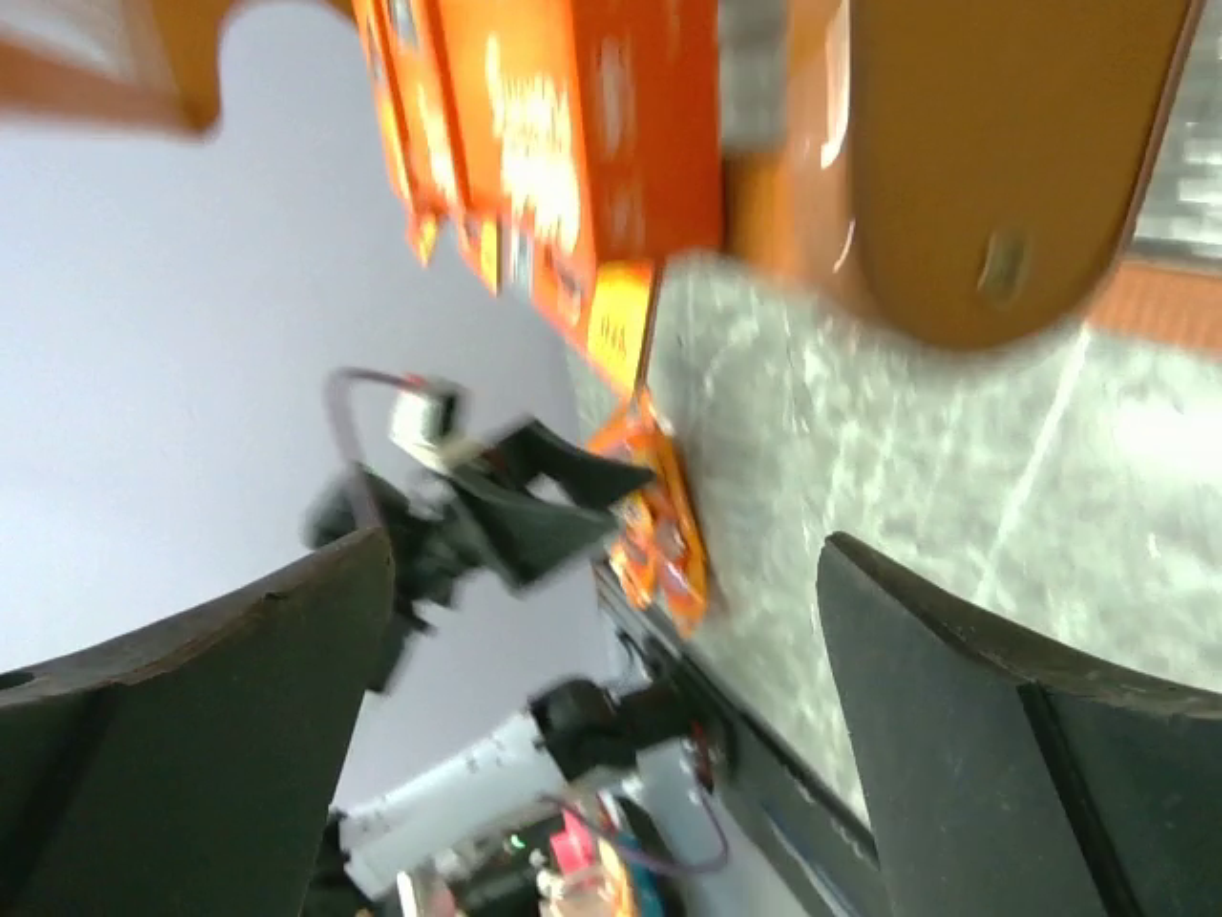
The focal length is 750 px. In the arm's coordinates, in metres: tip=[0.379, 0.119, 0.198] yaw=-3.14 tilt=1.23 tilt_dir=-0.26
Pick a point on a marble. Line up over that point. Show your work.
Marble: pixel (1041, 478)
Going straight down, the gripper lands: right of the image
Offset right in the image ≈ -0.048 m
Offset up in the image ≈ -0.067 m
Image right, in the arm's axes = (cos(yaw), sin(yaw)) = (cos(-3.14), sin(-3.14)) = (-1.000, -0.002)
Image up, in the arm's axes = (-sin(yaw), cos(yaw)) = (0.002, -1.000)
Move = offset right · image right + offset up · image up = -0.048 · (-1.000, -0.002) + (-0.067) · (0.002, -1.000) = (0.048, 0.067) m
New position = tip + move = (0.379, 0.119) + (0.048, 0.067) = (0.427, 0.186) m
Length of the move = √(0.048² + 0.067²) = 0.082 m
Lined up before moving (within 0.02 m)? 0.082 ≥ 0.02, so no
